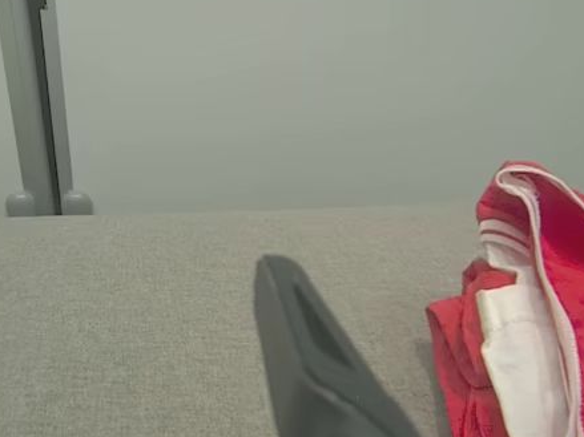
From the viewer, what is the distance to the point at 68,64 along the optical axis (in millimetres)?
733

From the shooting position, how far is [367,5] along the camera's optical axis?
0.768 meters

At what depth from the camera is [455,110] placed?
2.778 feet

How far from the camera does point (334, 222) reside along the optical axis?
51.9 cm

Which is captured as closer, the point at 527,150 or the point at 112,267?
the point at 112,267

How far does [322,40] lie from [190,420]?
56.1 centimetres

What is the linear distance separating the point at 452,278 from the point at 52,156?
1.791ft

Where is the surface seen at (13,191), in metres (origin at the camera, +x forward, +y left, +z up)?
(0.796, 0.355, 0.035)

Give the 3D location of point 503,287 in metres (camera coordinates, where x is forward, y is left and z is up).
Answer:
(0.320, -0.088, -0.030)

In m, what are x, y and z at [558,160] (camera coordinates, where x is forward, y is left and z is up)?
(0.895, -0.306, 0.070)

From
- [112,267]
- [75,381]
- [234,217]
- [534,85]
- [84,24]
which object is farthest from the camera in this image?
[534,85]

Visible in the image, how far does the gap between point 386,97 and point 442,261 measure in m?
0.391

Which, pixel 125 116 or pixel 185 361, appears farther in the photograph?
pixel 125 116

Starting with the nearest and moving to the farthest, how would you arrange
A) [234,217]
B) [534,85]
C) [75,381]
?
[75,381]
[234,217]
[534,85]

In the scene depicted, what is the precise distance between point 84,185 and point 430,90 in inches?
16.86

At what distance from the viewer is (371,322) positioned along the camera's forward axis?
39.4 cm

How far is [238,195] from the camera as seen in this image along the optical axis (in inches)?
33.33

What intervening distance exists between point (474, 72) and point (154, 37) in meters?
0.366

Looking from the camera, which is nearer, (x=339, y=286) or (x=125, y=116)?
(x=339, y=286)

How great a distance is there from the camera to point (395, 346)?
375 millimetres

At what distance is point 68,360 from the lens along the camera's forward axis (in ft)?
1.080

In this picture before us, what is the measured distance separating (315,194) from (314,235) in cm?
37.8

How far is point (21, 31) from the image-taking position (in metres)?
0.709
